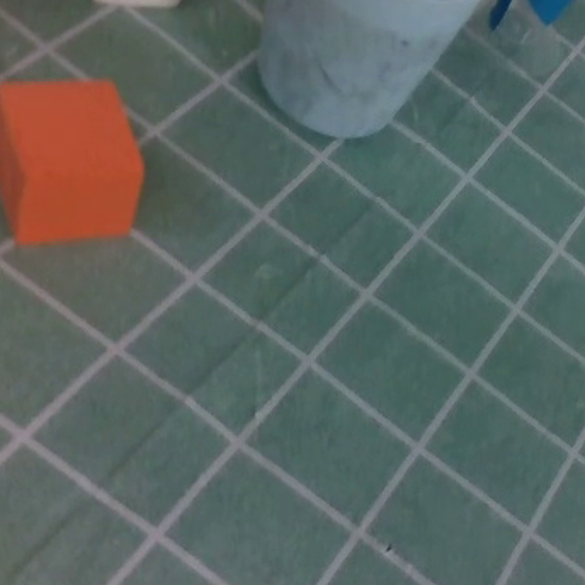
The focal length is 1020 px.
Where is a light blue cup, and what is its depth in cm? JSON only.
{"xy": [368, 2], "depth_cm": 34.1}
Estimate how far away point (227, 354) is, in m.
0.34
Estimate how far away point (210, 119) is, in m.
0.39
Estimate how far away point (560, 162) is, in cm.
45.9
